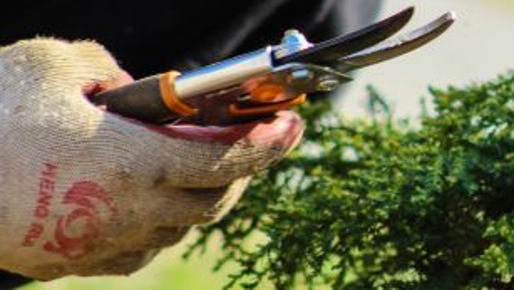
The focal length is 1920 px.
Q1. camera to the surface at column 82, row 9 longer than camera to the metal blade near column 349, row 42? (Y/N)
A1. Y

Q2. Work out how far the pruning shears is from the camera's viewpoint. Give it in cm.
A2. Somewhere near 80.5 centimeters.

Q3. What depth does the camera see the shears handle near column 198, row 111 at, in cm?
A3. Somewhere near 84.2 centimeters.

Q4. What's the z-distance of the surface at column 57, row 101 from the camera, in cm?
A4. Its depth is about 82.0 centimeters.

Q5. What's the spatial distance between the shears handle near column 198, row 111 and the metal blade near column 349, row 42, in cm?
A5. Straight line: 8.1 centimeters.

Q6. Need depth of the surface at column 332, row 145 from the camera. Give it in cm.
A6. The camera is 97.5 centimeters from the surface at column 332, row 145.

